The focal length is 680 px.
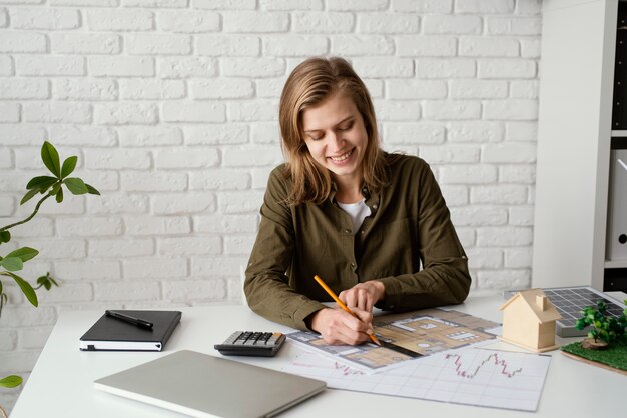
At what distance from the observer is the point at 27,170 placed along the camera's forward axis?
2248 mm

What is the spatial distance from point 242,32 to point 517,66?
101cm

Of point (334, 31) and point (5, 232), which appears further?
point (334, 31)

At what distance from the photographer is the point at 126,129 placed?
7.51 ft

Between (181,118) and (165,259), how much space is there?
494 millimetres

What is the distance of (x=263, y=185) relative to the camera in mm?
2385

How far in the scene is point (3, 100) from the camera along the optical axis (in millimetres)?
2215

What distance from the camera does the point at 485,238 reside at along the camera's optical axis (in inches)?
99.2

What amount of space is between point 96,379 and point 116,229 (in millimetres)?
1312

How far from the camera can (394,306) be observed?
4.69ft

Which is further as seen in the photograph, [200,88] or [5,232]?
[200,88]

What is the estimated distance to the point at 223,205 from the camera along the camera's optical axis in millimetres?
2369

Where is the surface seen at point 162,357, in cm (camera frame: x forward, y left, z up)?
(116, 26, -26)

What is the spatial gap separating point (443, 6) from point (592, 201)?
853mm

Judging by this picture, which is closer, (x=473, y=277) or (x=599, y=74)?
(x=599, y=74)

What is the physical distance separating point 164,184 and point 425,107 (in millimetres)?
963

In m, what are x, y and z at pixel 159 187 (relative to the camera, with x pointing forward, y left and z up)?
(2.33, 0.53, 0.07)

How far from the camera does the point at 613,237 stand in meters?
2.26

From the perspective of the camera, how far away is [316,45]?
2.35 m

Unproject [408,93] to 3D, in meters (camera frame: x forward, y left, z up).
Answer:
(2.42, -0.34, 0.41)

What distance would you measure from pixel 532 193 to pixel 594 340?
1449mm
